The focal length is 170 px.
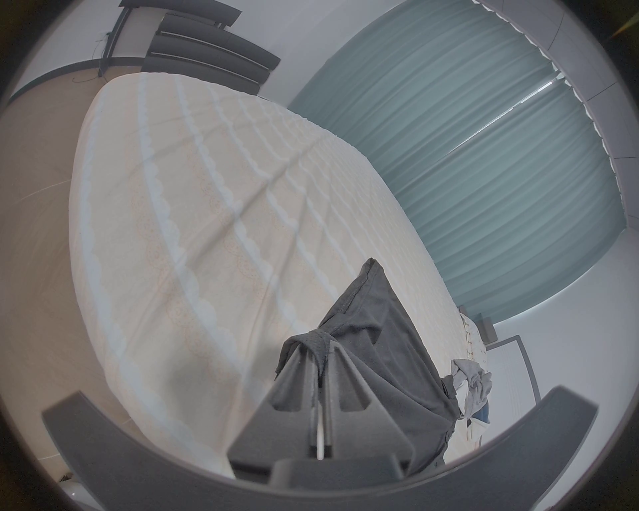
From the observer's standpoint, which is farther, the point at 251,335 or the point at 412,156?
the point at 412,156

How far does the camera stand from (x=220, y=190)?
0.598 feet

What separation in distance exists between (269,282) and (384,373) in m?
0.209

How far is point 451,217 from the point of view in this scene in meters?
1.238

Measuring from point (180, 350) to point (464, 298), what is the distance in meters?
2.005

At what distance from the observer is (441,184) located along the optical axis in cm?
120.8

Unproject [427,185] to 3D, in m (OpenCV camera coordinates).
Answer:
(0.933, -0.602, 1.275)

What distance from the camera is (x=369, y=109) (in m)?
1.306

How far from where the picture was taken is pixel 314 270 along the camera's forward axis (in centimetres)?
23.4

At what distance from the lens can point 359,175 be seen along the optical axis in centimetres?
69.7

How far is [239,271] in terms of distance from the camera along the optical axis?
16.1 cm

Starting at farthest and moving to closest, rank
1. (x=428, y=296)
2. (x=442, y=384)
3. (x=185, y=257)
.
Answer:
(x=428, y=296) > (x=442, y=384) > (x=185, y=257)

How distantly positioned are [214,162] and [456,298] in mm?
1992

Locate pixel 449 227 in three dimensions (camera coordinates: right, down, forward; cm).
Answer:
(113.1, -24.4, 126.9)

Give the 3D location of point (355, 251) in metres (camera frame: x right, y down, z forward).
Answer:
(0.072, -0.008, 0.336)

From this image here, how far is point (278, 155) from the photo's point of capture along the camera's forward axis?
0.308 m

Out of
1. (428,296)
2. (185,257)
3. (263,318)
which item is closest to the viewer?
(185,257)

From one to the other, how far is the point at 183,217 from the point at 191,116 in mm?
207

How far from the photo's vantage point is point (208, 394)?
94mm

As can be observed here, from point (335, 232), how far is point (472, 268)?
5.417 ft

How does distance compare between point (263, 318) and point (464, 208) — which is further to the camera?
point (464, 208)

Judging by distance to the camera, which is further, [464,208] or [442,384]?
[464,208]

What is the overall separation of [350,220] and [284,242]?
0.221 metres
